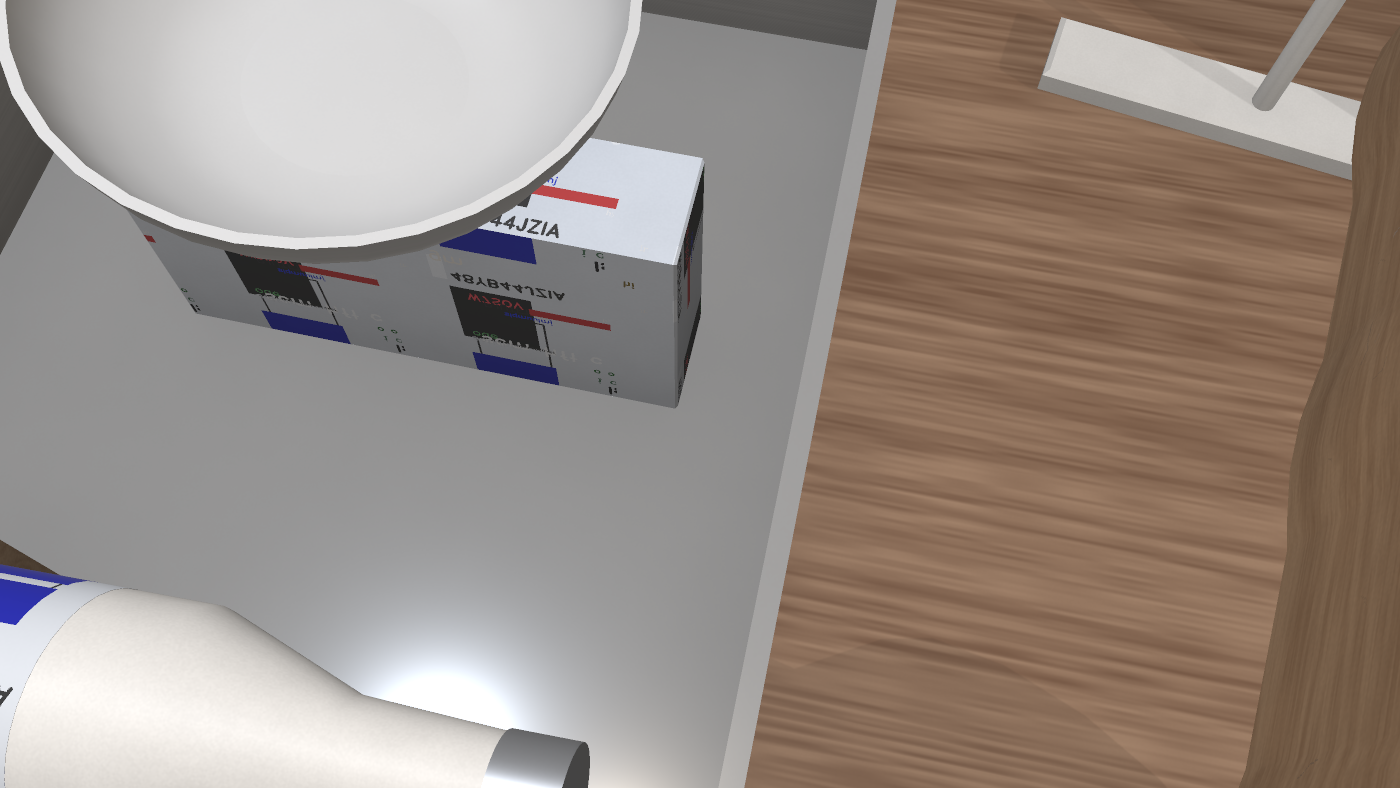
[request] How far is the spot at column 1333, row 643 from me, looking through this camera in m?
[reply] 0.206
[request] Estimate the camera's range to the spot at column 917, row 330. Report lengths in m.
[reply] 0.431
[request] What depth does the camera see the spot at column 135, row 125 at in m?
[reply] 0.329
[request] How far away from the viewer does the spot at column 812, row 313 sit in m?
[reply] 0.430
[request] Which is nearer in depth, the spot at column 837, row 268 or the spot at column 289, row 420?
[reply] spot at column 837, row 268
